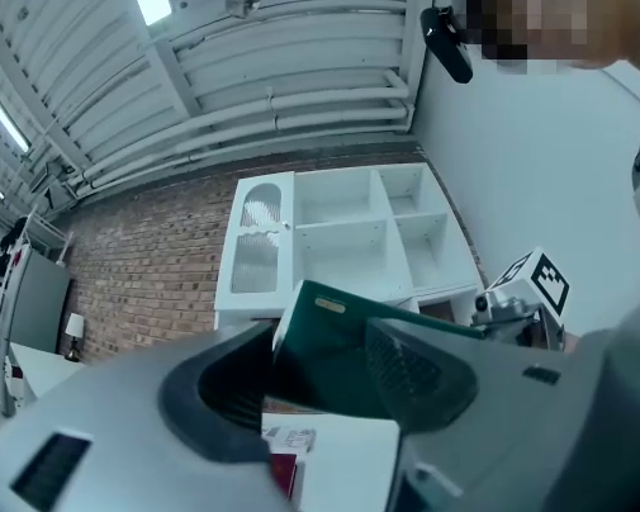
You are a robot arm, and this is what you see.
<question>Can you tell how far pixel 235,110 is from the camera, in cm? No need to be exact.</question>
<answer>about 105cm</answer>
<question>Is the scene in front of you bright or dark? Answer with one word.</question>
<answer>Bright</answer>
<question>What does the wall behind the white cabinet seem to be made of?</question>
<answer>Brown brick</answer>
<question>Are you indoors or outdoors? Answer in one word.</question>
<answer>Indoors</answer>
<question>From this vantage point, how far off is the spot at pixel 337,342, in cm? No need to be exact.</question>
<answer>about 10cm</answer>
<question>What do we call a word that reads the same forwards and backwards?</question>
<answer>A word that reads the same in both directions is called a palindrome.</answer>
